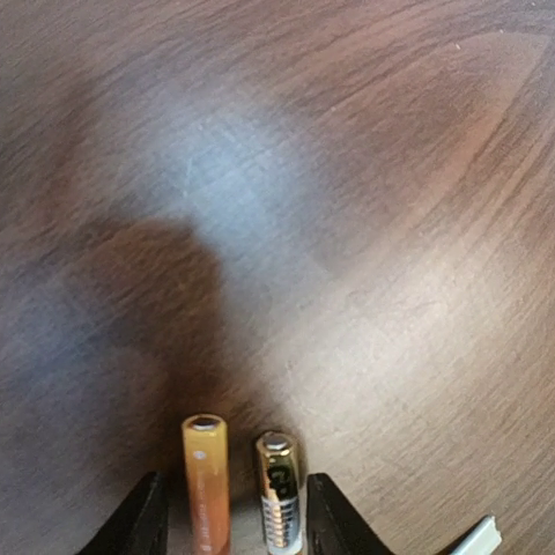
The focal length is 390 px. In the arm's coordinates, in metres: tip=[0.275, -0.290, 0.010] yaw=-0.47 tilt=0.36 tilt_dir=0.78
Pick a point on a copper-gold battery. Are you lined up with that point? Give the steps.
Copper-gold battery: at (278, 468)
Spot straight below the gripper: (235, 482)
Gap right in the image ≈ 0.010 m
Gap up in the image ≈ 0.007 m
Image right, in the arm's axes = (cos(yaw), sin(yaw)) = (cos(-0.47), sin(-0.47)) = (0.892, -0.453)
Image up, in the arm's axes = (-sin(yaw), cos(yaw)) = (0.453, 0.892)
Move = gap right × image right + gap up × image up = 0.010 × (0.892, -0.453) + 0.007 × (0.453, 0.892) = (0.012, 0.002) m
New position = tip + move = (0.275, -0.290) + (0.012, 0.002) = (0.287, -0.288) m
Length of the move = √(0.012² + 0.002²) = 0.012 m
Lined up (within 0.02 m)? 0.012 < 0.02, so yes
